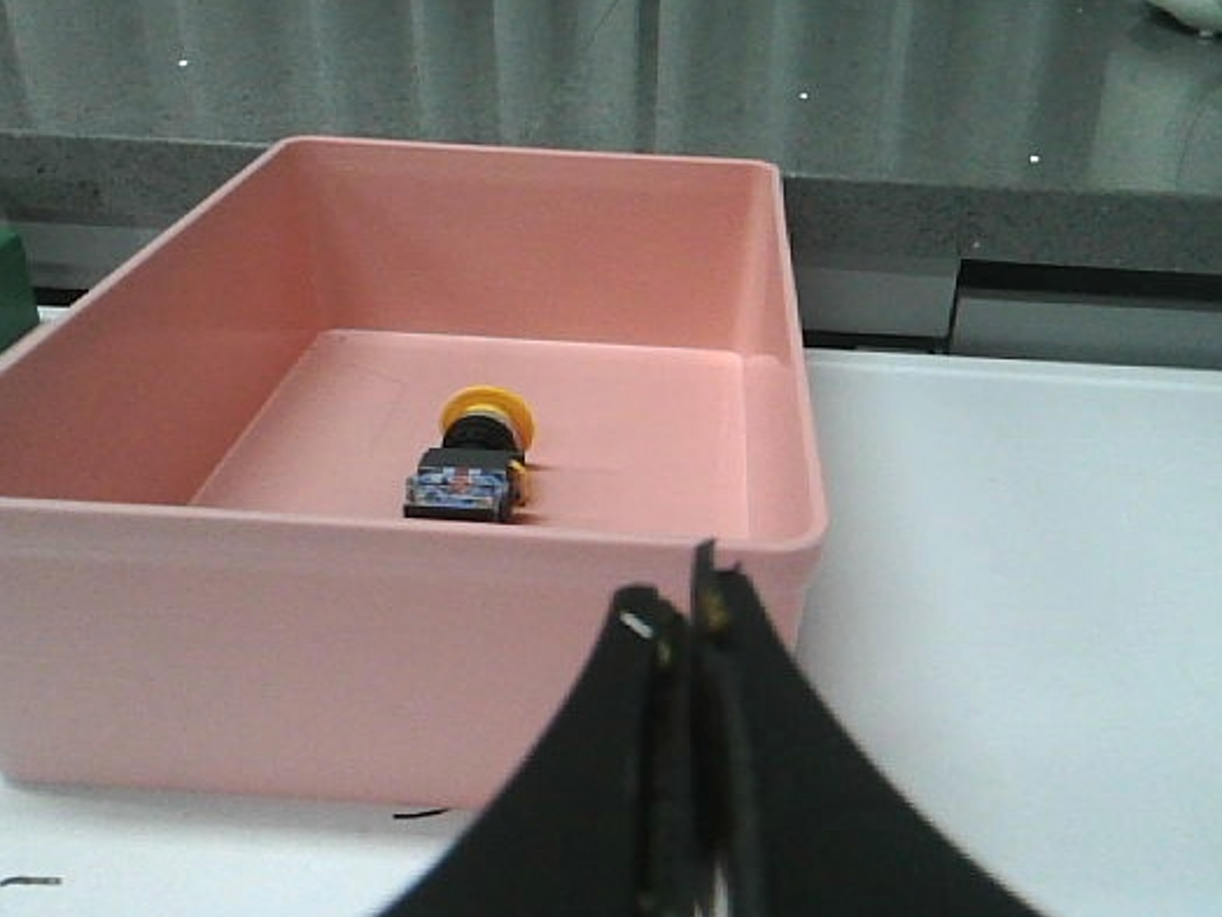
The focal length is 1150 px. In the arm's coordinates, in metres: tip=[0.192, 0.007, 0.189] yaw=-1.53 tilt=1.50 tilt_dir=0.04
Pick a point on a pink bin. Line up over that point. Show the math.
Pink bin: at (187, 591)
Where the gripper would land: below the image
Offset right in the image ~ -0.121 m
Offset up in the image ~ 0.144 m
Image right, in the arm's axes = (cos(yaw), sin(yaw)) = (cos(-1.53), sin(-1.53)) = (0.041, -0.999)
Image up, in the arm's axes = (-sin(yaw), cos(yaw)) = (0.999, 0.041)
Move = offset right * image right + offset up * image up = -0.121 * (0.041, -0.999) + 0.144 * (0.999, 0.041) = (0.139, 0.127) m
Target = tip + move = (0.192, 0.007) + (0.139, 0.127) = (0.331, 0.134) m
Distance to move = sqrt(0.139**2 + 0.127**2) = 0.188 m
Lined up already (within 0.02 m)? 0.188 >= 0.02, so no
